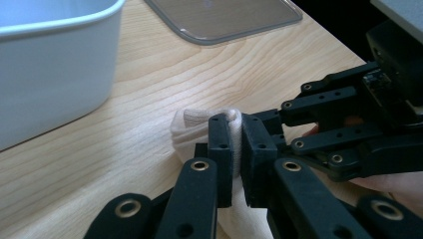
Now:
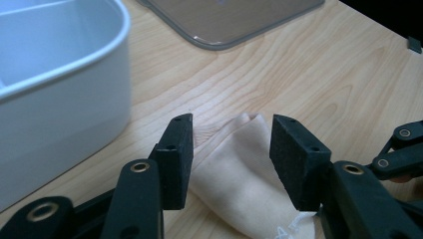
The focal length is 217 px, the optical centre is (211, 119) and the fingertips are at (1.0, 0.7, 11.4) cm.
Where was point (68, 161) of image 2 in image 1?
[43, 124]
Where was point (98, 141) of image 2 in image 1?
[76, 110]
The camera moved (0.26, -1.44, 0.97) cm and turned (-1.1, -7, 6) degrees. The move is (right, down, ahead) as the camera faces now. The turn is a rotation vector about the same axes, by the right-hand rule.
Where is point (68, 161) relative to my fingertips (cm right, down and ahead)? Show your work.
Same point in image 1: (43, 124)
Lens distortion: small
With the camera's turn undone = (43, 124) rotated by (1.1, 7, -6) degrees = (83, 134)
Disparity in y = 134 - 161 = -27 px
Pixels from centre = 134 - 119 = 15 px
Depth = (focal length × move down - pixels from centre × move ahead) / disparity = (217 × (-1.44) - 15 × 0.97) / (-27) = (-312.48 - 14.55) / (-27) = -327.03 / (-27) = 12.1 cm
Right of the camera = (x - centre x) × depth / focal length = (68 - 211) × 12.1 / 217 = -8.0 cm
Down from the camera = (y - centre y) × depth / focal length = (161 - 119) × 12.1 / 217 = 2.3 cm
From the fingertips = (right, down, depth) - fingertips = (-8.0, 2.3, 12.1) - (1.0, 0.7, 11.4) = (-9.0, 1.6, 0.7) cm
Is that point where the fingertips would close? no
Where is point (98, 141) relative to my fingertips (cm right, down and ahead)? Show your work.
Same point in image 1: (76, 110)
Lens distortion: small
With the camera's turn undone = (76, 110) rotated by (1.1, 7, -6) degrees = (110, 118)
Disparity in y = 118 - 141 = -23 px
Pixels from centre = 118 - 119 = -1 px
Depth = (focal length × move down - pixels from centre × move ahead) / disparity = (217 × (-1.44) - (-1) × 0.97) / (-23) = (-312.48 - (-0.97)) / (-23) = -311.51 / (-23) = 13.5 cm
Right of the camera = (x - centre x) × depth / focal length = (98 - 211) × 13.5 / 217 = -7.0 cm
Down from the camera = (y - centre y) × depth / focal length = (141 - 119) × 13.5 / 217 = 1.4 cm
From the fingertips = (right, down, depth) - fingertips = (-7.0, 1.4, 13.5) - (1.0, 0.7, 11.4) = (-8.0, 0.7, 2.1) cm
Is that point where the fingertips would close? no
